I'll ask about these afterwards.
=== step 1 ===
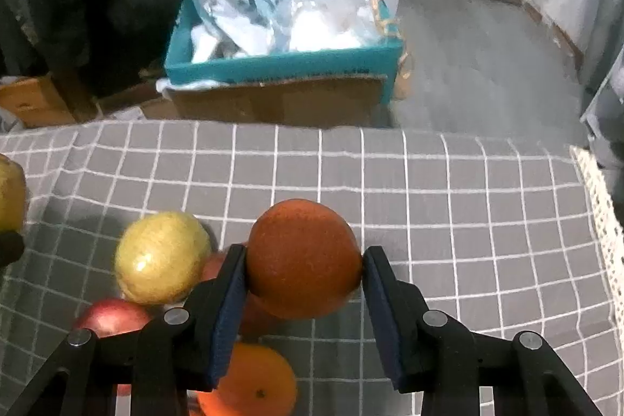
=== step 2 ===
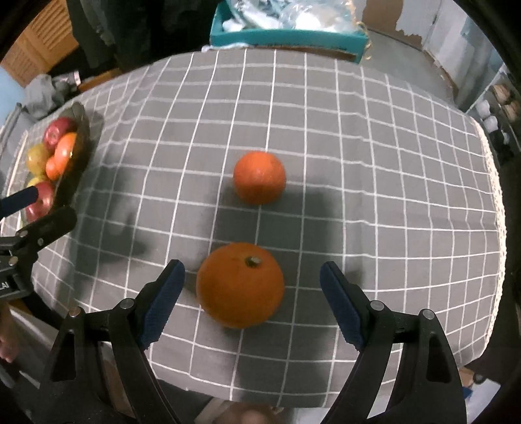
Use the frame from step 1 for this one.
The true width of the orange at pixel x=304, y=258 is 3.7 cm.
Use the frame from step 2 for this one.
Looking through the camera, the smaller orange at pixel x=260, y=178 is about 15.3 cm away.
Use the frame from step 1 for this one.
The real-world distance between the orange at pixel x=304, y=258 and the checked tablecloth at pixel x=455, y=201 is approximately 23.0 cm.
